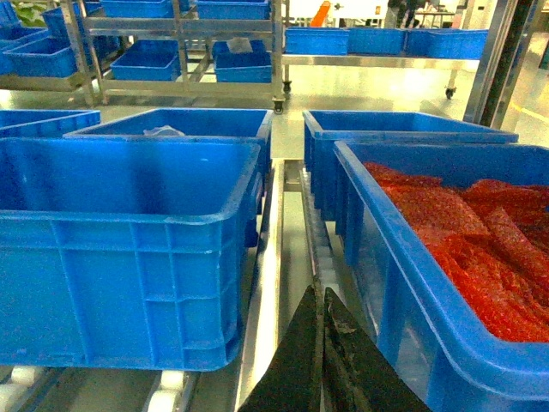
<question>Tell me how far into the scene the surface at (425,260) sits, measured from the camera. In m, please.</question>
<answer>0.213</answer>
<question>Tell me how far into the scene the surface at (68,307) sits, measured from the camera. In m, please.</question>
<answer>0.298</answer>
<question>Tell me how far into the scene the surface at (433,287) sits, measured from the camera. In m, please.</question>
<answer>0.188</answer>
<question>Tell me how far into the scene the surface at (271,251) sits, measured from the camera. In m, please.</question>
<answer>0.548</answer>
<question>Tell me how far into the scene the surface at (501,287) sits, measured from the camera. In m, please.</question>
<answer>0.338</answer>
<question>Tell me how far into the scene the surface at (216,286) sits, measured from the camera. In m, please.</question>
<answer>0.295</answer>
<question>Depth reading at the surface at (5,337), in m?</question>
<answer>0.314</answer>
